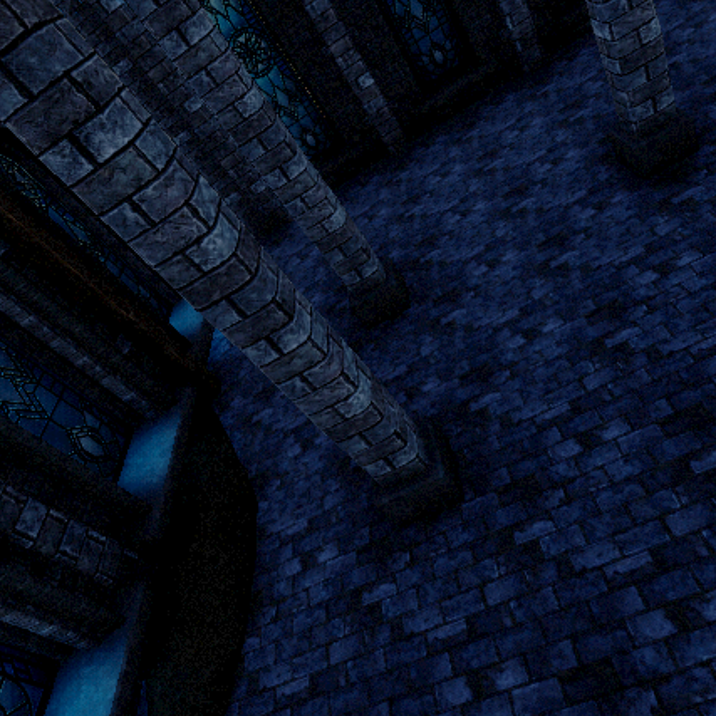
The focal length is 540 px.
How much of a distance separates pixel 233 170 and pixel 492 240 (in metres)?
5.97

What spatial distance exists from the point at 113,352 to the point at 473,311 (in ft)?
15.4

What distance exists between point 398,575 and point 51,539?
3.44 m

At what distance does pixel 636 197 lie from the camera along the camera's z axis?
629cm

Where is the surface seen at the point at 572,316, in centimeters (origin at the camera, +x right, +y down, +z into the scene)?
(233, -47, 570)

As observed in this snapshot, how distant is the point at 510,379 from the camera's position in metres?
5.63

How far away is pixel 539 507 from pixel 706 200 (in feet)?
12.9

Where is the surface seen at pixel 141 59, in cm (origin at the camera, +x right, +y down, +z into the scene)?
(-380, -530, 928)

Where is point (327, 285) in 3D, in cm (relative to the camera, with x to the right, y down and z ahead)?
(-49, -123, 894)

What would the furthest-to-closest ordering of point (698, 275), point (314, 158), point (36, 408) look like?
point (314, 158) → point (36, 408) → point (698, 275)

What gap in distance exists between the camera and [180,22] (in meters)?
4.97

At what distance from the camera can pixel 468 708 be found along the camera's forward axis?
402 centimetres

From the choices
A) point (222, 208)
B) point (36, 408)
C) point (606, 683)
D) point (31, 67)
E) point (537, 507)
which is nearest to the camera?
point (31, 67)

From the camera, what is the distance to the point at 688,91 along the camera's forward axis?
276 inches

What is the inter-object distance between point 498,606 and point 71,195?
8527 millimetres

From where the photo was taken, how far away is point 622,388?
486 cm

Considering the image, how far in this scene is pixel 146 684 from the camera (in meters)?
5.76

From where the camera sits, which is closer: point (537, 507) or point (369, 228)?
point (537, 507)

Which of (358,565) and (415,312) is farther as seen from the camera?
(415,312)

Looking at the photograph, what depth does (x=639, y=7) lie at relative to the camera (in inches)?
203

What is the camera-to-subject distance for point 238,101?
215 inches

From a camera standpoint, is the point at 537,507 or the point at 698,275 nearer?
the point at 537,507

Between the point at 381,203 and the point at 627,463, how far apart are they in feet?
22.3
